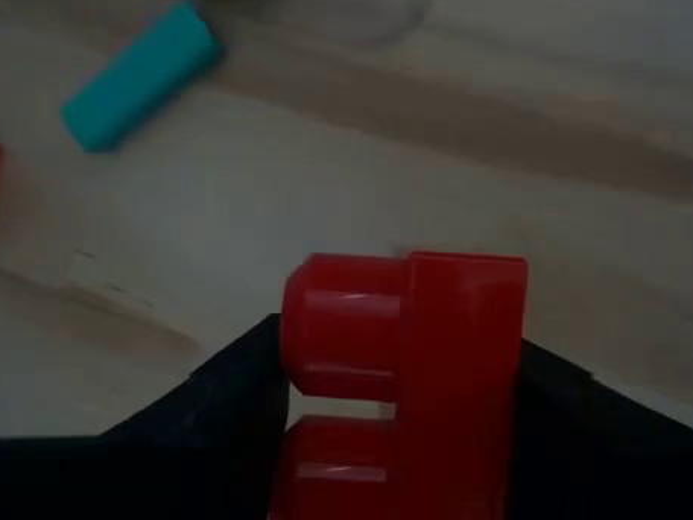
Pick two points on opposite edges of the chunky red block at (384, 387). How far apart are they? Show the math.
Physical size ≈ 3.5 cm
Opposite edges: (295, 383), (512, 393)
Size in the image = √((512 − 295)² + (393 − 383)²) = 217 px
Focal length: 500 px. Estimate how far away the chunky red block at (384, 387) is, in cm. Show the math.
Distance = focal length × physical size / size in the image = 500 × 3.5 / 217 = 8.1 cm
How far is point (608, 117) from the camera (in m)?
0.193
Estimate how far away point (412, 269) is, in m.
0.079
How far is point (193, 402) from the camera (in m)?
0.066
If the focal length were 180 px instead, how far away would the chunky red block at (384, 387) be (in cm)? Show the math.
Distance = focal length × physical size / size in the image = 180 × 3.5 / 217 = 2.9 cm
